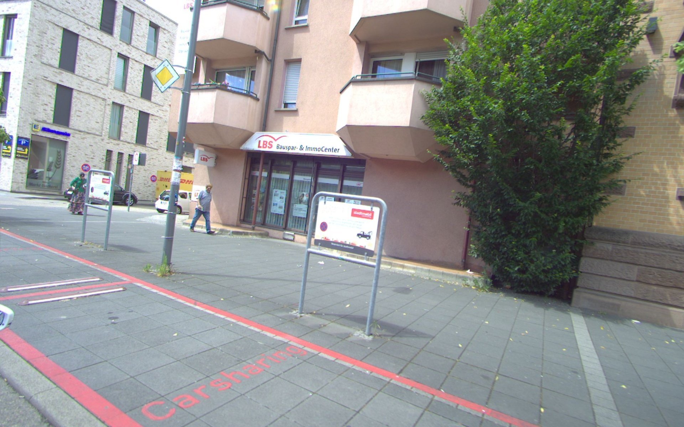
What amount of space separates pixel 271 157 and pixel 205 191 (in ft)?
8.50

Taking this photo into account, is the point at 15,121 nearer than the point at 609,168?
No

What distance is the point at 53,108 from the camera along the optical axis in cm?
2234

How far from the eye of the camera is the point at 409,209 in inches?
401

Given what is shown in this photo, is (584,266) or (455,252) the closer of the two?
(584,266)

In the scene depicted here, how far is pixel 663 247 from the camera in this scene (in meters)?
6.41

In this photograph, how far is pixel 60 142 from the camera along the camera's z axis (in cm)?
2302

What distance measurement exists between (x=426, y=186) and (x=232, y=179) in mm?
7554

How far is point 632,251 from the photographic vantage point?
664 cm

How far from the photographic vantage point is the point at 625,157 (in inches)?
265

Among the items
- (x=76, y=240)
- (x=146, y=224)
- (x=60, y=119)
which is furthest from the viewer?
(x=60, y=119)

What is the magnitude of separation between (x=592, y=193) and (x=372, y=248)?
484 cm

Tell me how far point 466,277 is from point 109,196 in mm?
8149

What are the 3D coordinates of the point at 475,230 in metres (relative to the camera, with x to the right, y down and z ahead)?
(3.49, 0.20, 9.31)

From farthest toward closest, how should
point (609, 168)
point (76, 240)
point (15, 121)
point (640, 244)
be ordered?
point (15, 121) > point (76, 240) > point (640, 244) > point (609, 168)

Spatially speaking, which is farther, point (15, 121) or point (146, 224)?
point (15, 121)

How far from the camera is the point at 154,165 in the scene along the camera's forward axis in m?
28.6

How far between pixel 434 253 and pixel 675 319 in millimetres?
4986

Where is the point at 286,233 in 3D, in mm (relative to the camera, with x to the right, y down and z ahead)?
(-1992, 366, 12396)

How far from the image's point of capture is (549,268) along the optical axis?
6805 millimetres

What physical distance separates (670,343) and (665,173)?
10.0 feet

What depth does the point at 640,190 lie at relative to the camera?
6.68 m

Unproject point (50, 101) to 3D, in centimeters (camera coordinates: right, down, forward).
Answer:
(-1849, -736, 2217)
